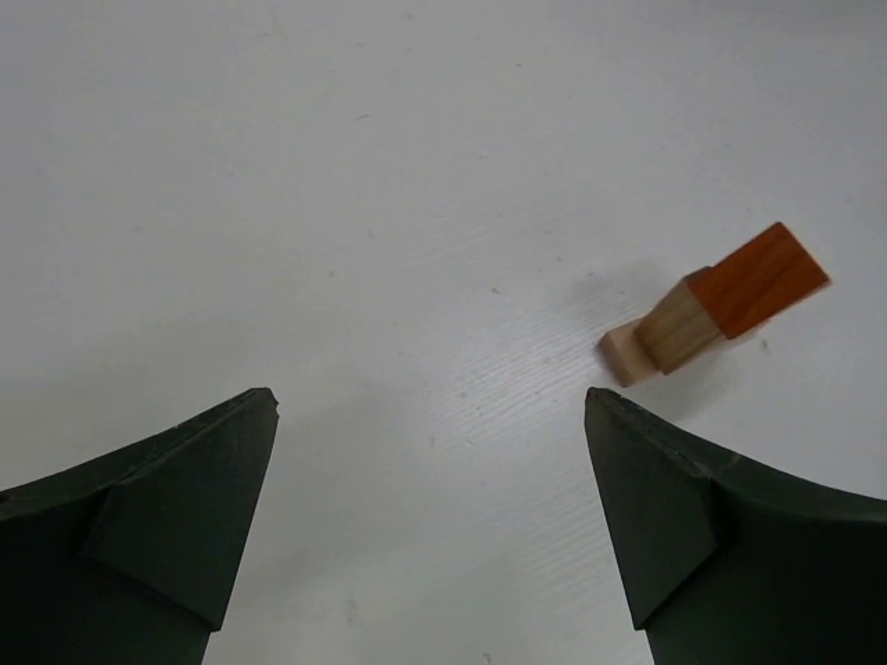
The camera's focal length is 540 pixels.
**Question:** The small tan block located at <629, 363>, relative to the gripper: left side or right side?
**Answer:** right

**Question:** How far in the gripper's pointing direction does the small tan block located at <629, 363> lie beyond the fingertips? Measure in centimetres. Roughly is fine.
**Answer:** 8

